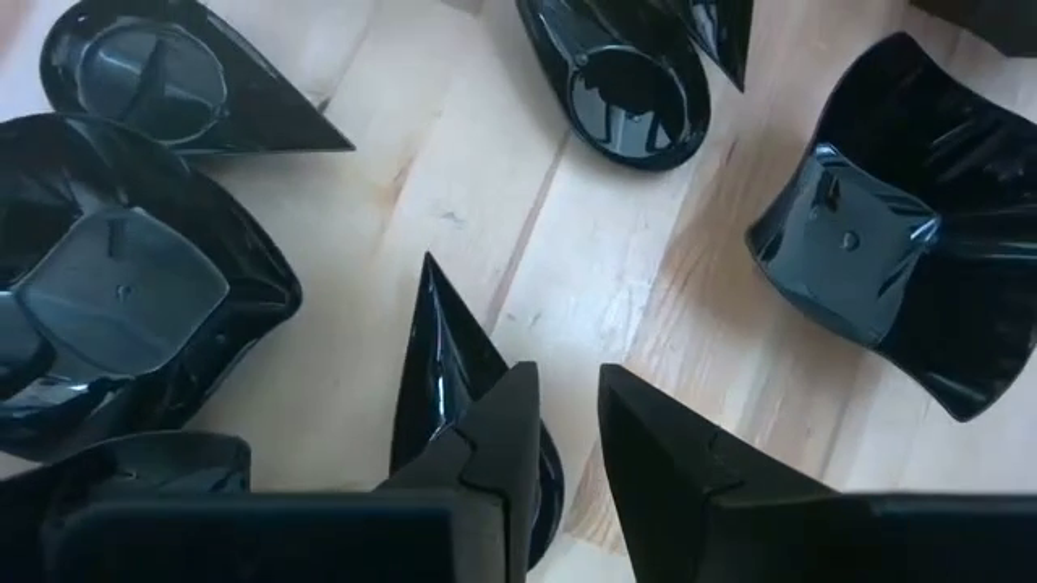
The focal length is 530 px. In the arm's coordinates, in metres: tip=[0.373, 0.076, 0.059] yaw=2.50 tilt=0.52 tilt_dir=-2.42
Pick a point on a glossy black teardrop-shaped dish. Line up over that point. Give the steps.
Glossy black teardrop-shaped dish: at (441, 365)
Where the gripper would land: (530, 376)
Error right in the picture ≈ -0.027 m
Error up in the picture ≈ 0.004 m
Picture right, in the arm's axes = (cos(yaw), sin(yaw)) = (cos(2.50), sin(2.50)) = (-0.801, 0.598)
Picture up, in the arm's axes = (-sin(yaw), cos(yaw)) = (-0.598, -0.801)
Move = error right × picture right + error up × picture up = -0.027 × (-0.801, 0.598) + 0.004 × (-0.598, -0.801) = (0.019, -0.019) m
New position = tip + move = (0.373, 0.076) + (0.019, -0.019) = (0.392, 0.057) m
Distance to move = √(0.019² + (-0.019)²) = 0.027 m
Already lined up (within 0.02 m)? 0.027 ≥ 0.02, so no
